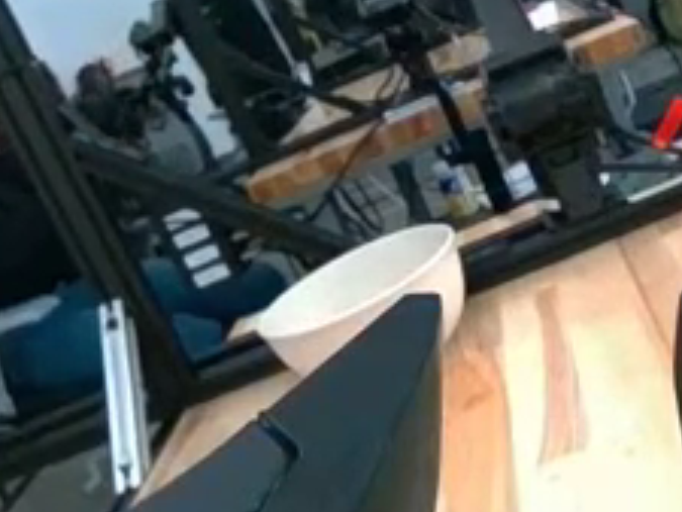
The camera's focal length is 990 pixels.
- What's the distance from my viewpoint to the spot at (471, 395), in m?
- 0.618m
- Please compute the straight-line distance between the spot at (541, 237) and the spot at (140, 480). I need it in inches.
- 13.5in
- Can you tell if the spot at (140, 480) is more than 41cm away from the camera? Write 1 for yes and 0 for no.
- 1
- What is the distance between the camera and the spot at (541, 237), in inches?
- 30.2in
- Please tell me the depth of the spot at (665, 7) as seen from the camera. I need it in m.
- 3.845m
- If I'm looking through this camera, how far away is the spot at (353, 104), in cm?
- 190.3cm
